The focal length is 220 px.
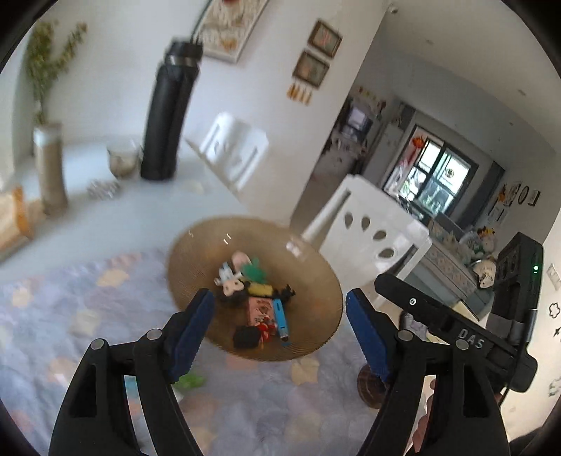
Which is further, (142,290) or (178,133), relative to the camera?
(178,133)

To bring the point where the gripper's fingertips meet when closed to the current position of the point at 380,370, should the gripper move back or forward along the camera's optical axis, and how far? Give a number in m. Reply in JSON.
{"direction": "back", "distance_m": 0.061}

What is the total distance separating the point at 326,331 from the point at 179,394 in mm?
210

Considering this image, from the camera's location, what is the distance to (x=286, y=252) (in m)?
0.401

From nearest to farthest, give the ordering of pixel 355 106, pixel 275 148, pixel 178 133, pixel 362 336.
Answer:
pixel 362 336 → pixel 178 133 → pixel 275 148 → pixel 355 106

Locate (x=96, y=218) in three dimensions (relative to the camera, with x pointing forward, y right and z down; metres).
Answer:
(0.330, -0.378, -0.032)

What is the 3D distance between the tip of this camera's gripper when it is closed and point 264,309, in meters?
0.200

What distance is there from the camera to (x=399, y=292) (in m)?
0.145

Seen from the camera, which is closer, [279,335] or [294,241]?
[279,335]

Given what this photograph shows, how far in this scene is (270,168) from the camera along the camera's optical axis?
143.3cm

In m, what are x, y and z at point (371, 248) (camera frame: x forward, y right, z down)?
(0.656, 0.304, 0.047)

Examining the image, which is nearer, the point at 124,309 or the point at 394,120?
the point at 124,309

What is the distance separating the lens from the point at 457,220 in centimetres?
369.9

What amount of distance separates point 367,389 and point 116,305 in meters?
0.404

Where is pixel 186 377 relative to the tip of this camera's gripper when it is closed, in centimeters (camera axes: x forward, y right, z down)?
(6.6, -10.7, 13.5)

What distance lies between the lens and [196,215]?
0.471 m

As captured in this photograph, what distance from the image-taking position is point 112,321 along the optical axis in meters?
0.214

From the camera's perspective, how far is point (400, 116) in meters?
4.187

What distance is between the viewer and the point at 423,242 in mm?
542

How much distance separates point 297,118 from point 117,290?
1.363 meters

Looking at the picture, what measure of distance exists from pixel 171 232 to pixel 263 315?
0.817 feet

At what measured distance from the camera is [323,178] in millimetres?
4135

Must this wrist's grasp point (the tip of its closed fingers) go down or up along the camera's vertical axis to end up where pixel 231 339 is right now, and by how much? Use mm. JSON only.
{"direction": "down", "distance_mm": 97}

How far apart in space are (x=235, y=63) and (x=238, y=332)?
3.574 feet

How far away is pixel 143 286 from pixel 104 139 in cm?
77.5

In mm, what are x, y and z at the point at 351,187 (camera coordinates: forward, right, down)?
(696, 253, -161)

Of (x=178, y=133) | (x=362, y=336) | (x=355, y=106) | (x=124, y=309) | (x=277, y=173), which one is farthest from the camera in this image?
(x=355, y=106)
